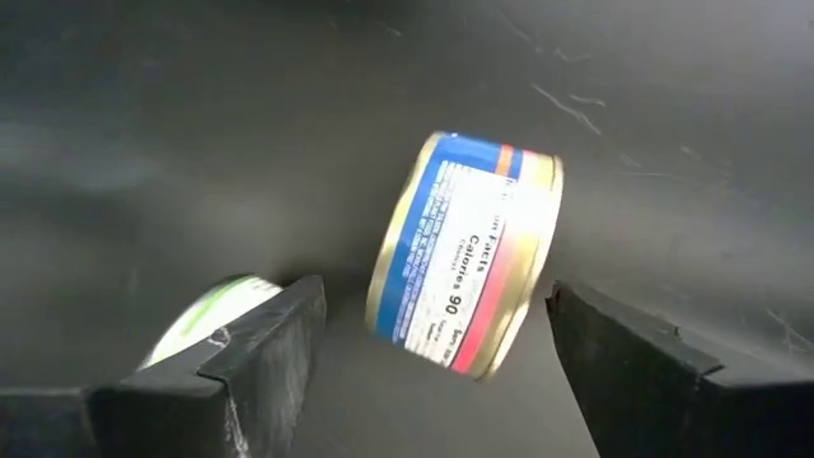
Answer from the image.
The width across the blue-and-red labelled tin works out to 0.044 meters.
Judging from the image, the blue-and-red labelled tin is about 0.070 meters long.
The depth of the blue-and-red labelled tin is 0.117 meters.
